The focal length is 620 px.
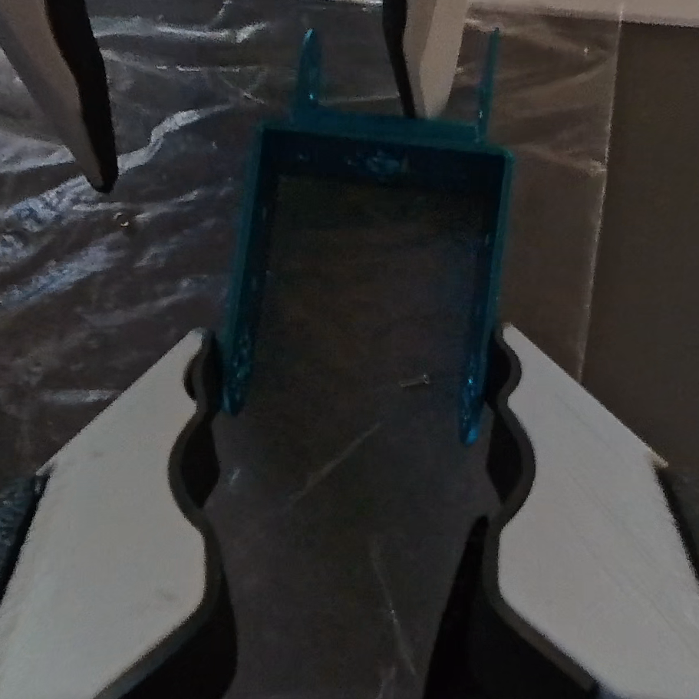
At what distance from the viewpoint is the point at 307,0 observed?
168 mm

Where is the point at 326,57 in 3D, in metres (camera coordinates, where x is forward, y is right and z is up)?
(0.166, -0.006, 0.075)

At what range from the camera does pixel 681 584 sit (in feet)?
0.232

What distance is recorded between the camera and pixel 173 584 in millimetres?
72

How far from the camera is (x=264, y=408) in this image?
156mm

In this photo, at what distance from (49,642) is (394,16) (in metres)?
0.122

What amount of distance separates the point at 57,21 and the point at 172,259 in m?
0.057

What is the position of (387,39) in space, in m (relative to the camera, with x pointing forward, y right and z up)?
(0.131, 0.008, 0.063)

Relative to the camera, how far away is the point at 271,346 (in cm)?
15.8

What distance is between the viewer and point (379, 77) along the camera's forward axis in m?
0.165

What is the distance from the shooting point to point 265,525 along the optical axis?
152 mm

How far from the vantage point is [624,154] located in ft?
0.520

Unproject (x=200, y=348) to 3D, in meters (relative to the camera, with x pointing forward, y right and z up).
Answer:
(0.123, -0.029, 0.000)

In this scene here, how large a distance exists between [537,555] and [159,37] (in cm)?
16.1

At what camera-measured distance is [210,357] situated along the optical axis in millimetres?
124
